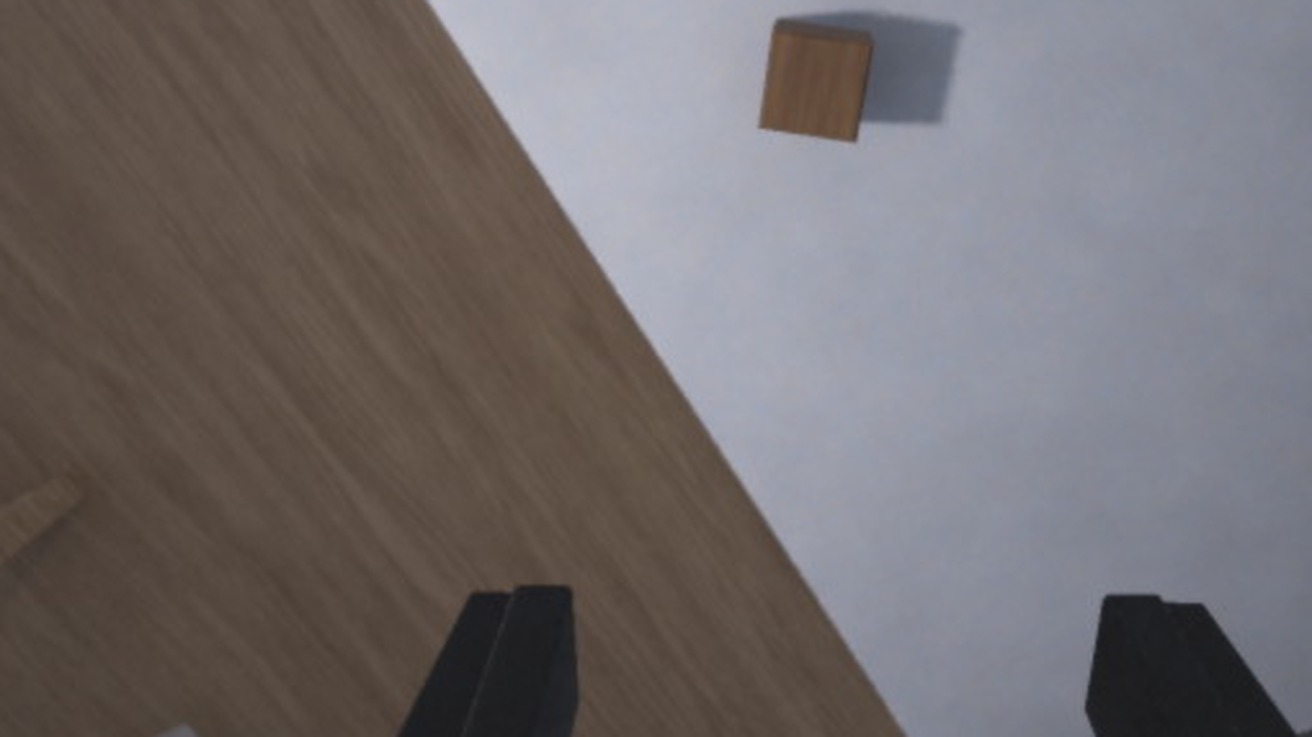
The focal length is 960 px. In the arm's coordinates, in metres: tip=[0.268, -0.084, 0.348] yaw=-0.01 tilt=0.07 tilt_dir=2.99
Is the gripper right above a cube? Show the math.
Cube: pixel (815, 81)
Spot straight below the gripper: (832, 122)
Gap right in the image ≈ -0.007 m
Gap up in the image ≈ 0.017 m
Image right, in the arm's axes = (cos(yaw), sin(yaw)) = (cos(-0.01), sin(-0.01)) = (1.000, -0.010)
Image up, in the arm's axes = (-sin(yaw), cos(yaw)) = (0.010, 1.000)
Move = gap right · image right + gap up · image up = -0.007 · (1.000, -0.010) + 0.017 · (0.010, 1.000) = (-0.007, 0.017) m
New position = tip + move = (0.268, -0.084) + (-0.007, 0.017) = (0.261, -0.067) m
Length of the move = √((-0.007)² + 0.017²) = 0.018 m
Lined up (within 0.02 m)? 0.018 < 0.02, so yes
